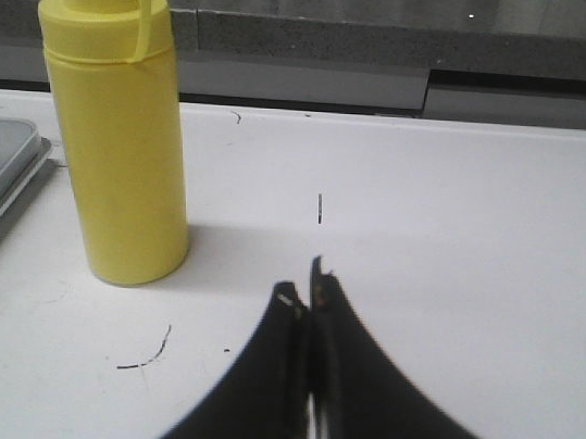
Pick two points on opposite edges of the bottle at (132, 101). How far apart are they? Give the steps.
Actual size ≈ 5.8 cm
Edge pixels: (58, 112), (176, 96)
Size in pixels = √((176 − 58)² + (112 − 96)²) = 119 px
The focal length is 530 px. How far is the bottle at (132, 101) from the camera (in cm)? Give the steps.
Depth = focal length × actual size / size in pixels = 530 × 5.8 / 119 = 25.8 cm
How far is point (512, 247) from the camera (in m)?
0.38
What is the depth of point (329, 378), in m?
0.08
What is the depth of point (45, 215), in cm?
37.7
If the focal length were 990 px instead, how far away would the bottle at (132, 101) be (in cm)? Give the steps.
Depth = focal length × actual size / size in pixels = 990 × 5.8 / 119 = 48.3 cm
